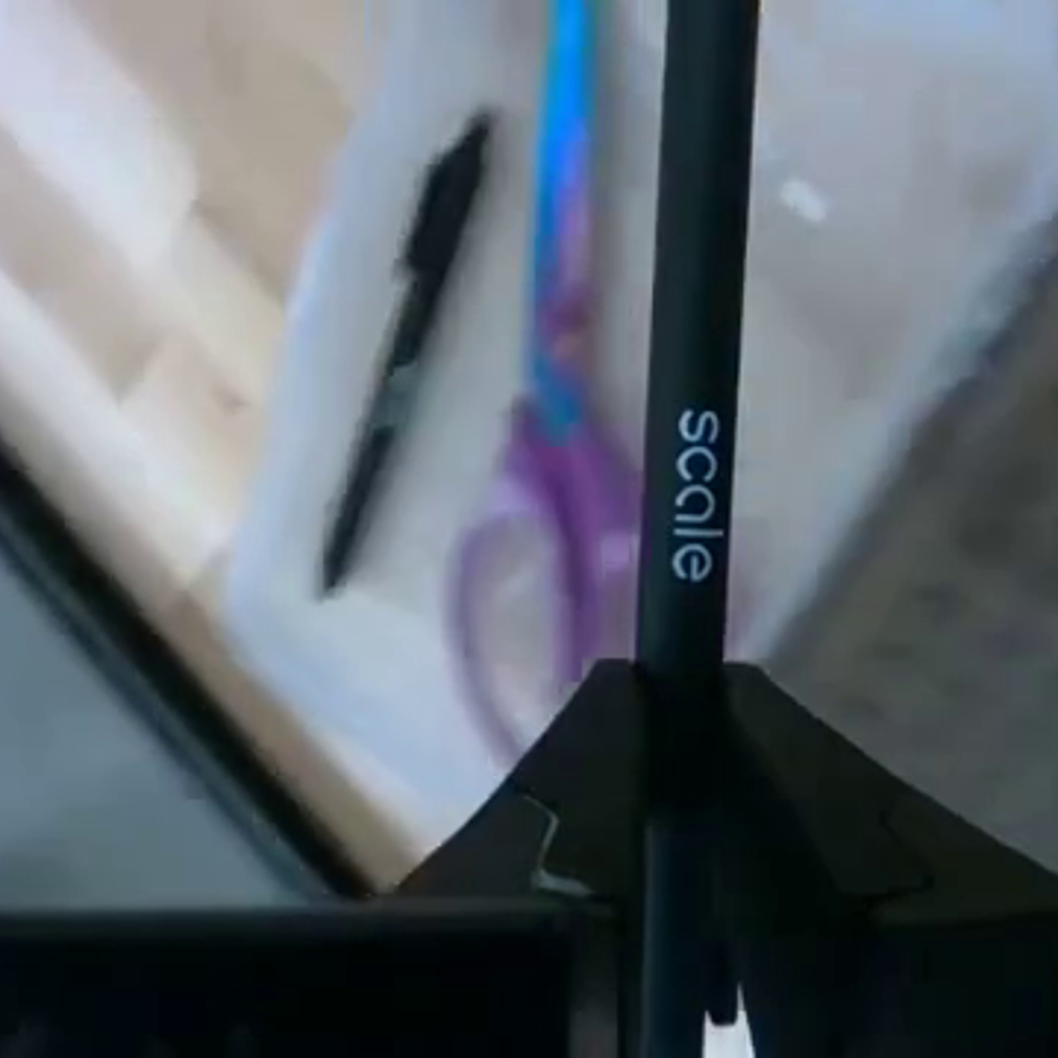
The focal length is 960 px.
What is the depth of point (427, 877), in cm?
6.1
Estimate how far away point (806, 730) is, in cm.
8.5
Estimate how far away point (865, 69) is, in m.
0.191
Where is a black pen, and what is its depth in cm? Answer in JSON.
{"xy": [454, 177], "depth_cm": 23.3}
